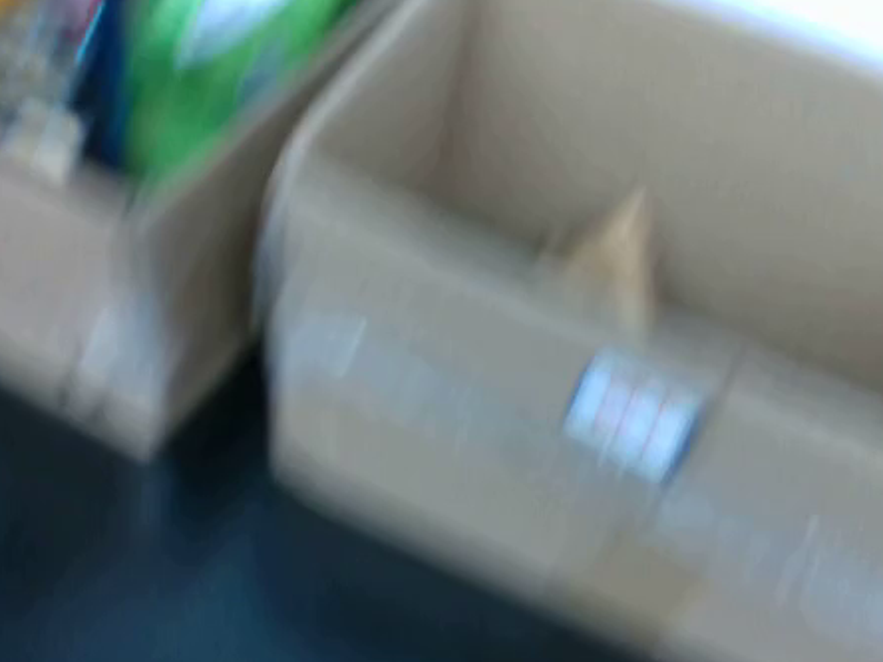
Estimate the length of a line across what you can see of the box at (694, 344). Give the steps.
Real span ≈ 23.9 cm
Opposite edges: (583, 629), (810, 48)
Span in the image = √((810 - 583)² + (629 - 48)²) = 624 px
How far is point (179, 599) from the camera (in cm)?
48.2
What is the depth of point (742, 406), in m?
0.347
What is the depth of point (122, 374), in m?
0.485
